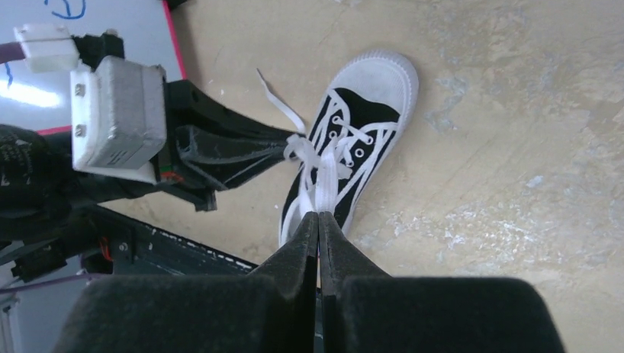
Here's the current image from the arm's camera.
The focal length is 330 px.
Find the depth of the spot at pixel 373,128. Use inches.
12.7
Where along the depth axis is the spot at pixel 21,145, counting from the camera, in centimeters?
18.3
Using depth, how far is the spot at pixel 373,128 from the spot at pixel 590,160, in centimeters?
20.5
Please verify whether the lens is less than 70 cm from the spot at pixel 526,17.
yes
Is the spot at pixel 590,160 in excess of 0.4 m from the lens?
no
